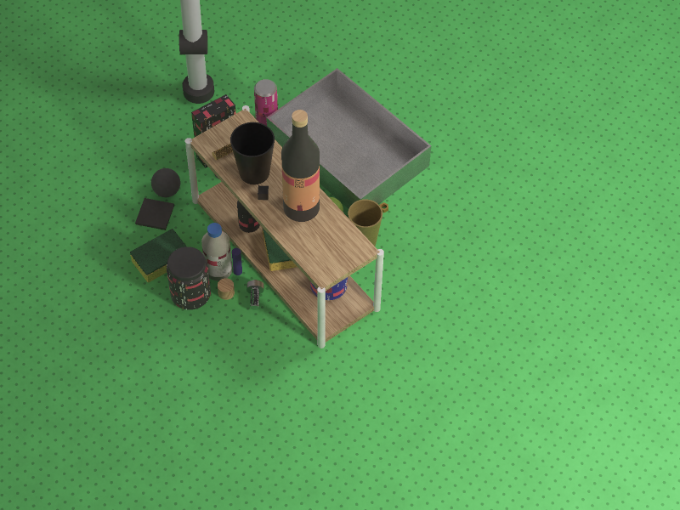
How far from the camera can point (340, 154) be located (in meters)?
3.409

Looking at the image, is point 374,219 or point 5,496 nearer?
point 5,496

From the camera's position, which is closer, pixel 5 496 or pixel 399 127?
pixel 5 496

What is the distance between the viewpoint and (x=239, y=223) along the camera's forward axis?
3264 mm

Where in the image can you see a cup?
(366, 218)

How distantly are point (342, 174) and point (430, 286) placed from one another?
0.361 meters

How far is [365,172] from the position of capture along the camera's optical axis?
3380 millimetres

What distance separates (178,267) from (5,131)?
65.7cm

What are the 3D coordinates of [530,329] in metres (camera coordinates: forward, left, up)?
(3.154, -0.412, -0.161)

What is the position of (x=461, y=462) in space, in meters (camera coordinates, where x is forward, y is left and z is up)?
(2.976, -0.247, -0.424)

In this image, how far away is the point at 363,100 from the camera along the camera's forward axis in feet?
11.306

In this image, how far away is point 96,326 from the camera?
3.146 m

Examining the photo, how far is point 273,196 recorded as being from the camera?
10.067ft

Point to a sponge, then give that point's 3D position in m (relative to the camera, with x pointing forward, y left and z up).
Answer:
(155,254), at (3.207, 0.404, 0.001)

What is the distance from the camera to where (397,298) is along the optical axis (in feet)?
10.478

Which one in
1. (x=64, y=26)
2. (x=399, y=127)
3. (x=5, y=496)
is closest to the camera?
(x=5, y=496)

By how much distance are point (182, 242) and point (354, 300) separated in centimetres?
40.5

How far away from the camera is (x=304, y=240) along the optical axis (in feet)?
9.869

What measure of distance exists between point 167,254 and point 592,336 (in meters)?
0.940
